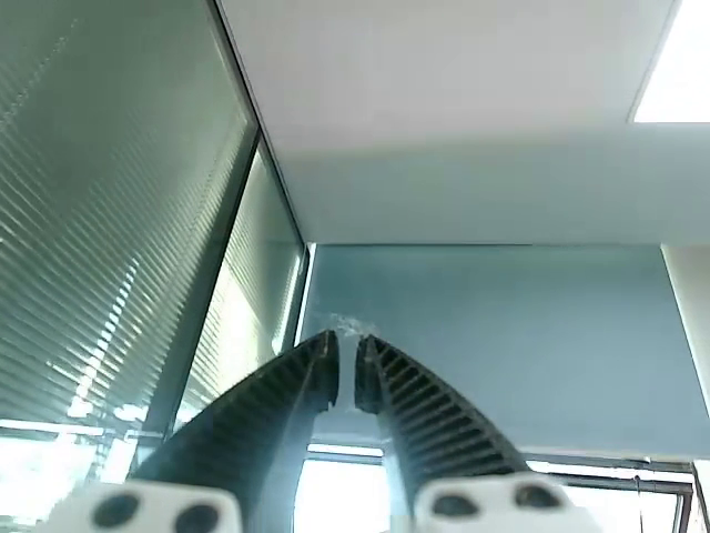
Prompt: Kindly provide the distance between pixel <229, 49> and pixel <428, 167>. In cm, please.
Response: about 66.7 cm

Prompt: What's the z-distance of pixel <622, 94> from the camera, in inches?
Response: about 50.5 in

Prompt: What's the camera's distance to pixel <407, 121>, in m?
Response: about 1.420 m

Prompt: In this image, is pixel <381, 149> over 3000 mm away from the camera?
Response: no

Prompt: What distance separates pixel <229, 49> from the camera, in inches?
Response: about 49.3 in

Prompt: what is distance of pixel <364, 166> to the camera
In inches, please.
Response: about 62.7 in

